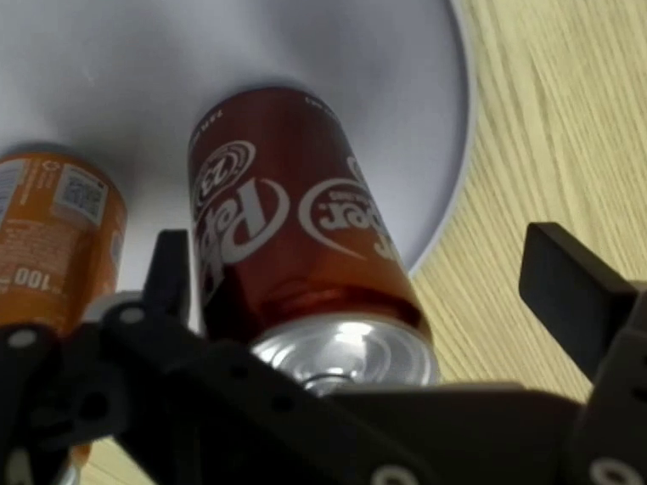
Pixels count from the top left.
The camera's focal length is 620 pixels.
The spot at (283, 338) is 10.7 cm above the table.
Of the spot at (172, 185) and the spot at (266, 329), the spot at (172, 185) is lower.
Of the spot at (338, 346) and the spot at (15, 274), the spot at (15, 274) is lower.
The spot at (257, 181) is 5.7 cm above the table.
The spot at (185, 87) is 0.0 cm above the table.
